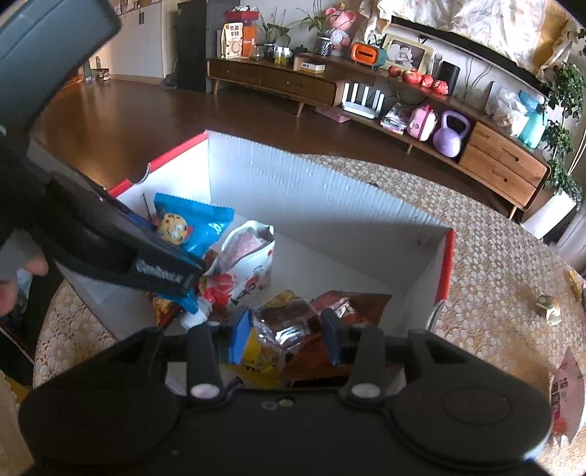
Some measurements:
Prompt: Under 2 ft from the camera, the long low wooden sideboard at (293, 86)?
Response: No.

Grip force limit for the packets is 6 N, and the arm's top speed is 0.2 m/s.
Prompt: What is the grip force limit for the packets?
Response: 6 N

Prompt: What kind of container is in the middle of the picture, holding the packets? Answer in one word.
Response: Box

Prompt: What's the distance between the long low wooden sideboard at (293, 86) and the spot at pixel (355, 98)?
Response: 1.4 ft.

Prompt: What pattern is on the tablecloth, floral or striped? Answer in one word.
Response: Floral

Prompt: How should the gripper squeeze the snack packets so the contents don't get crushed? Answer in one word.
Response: Gently

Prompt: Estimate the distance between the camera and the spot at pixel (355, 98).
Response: 5.2 ft.

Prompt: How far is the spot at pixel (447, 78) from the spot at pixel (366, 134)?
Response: 2.3 ft.

